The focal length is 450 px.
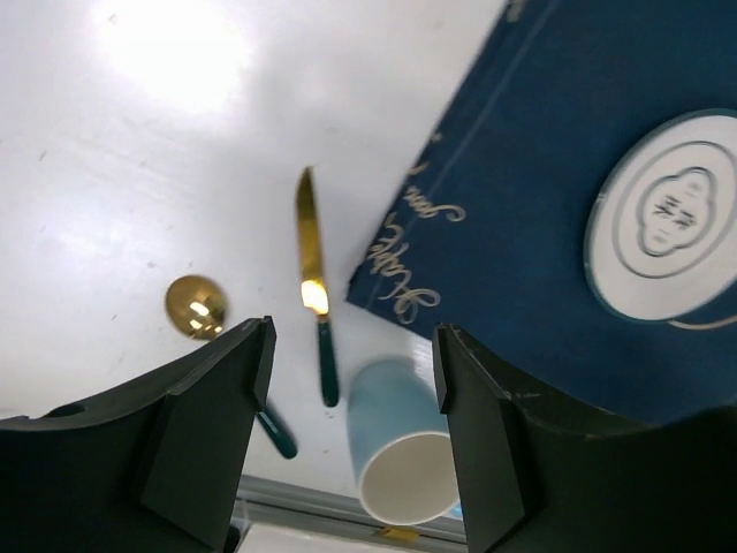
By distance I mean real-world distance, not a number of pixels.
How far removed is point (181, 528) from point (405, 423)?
0.730ft

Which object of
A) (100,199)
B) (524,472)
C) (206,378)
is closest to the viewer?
(524,472)

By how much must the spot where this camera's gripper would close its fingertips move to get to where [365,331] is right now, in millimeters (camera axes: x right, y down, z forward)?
(4, 24, 218)

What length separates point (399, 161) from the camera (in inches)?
12.55

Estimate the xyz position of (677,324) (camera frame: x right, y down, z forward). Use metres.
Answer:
(0.295, 0.042, 0.427)

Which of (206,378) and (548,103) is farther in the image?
(548,103)

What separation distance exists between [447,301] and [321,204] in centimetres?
12.8

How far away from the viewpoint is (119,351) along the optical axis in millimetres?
334

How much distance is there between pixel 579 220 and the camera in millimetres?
362

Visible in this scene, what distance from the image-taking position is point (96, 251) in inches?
11.94

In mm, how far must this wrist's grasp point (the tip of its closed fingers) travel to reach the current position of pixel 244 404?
40

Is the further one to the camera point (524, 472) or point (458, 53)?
point (458, 53)

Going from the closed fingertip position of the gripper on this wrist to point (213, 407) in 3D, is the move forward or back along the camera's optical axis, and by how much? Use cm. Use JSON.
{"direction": "back", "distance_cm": 4.6}

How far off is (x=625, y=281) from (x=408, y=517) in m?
0.27

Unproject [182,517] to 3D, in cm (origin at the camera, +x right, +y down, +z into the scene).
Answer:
(-3.6, 4.6, 8.8)

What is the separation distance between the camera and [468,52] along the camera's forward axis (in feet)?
0.98

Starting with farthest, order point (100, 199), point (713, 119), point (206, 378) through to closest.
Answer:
point (713, 119) > point (100, 199) > point (206, 378)

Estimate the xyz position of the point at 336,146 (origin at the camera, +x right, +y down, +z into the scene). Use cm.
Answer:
(-2.2, -9.1, 30.7)

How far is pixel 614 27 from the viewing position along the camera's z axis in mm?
309

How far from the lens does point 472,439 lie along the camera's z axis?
102 mm

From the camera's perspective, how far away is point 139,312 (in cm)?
32.6

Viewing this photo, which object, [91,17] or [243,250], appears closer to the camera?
[91,17]

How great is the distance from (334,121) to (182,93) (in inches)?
3.76

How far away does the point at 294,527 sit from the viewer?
1.416 ft

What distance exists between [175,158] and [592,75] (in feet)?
0.96

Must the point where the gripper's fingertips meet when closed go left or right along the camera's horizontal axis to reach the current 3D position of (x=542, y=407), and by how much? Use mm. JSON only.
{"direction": "right", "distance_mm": 36}

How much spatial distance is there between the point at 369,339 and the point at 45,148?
0.839 feet
